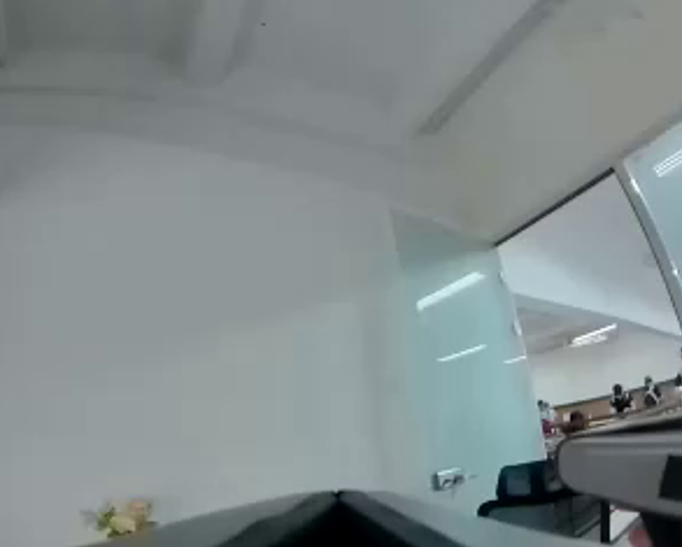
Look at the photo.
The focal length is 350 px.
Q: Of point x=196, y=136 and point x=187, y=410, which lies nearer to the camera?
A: Going with point x=187, y=410.
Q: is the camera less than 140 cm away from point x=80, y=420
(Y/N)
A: Y.
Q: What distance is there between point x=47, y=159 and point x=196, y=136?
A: Roughly 68.5 cm.
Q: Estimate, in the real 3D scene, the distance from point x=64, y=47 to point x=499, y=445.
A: That's roughly 322.3 cm.
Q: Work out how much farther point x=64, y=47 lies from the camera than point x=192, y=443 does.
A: It's 51.1 cm farther away.
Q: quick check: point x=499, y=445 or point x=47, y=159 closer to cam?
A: Pretty sure it's point x=47, y=159.
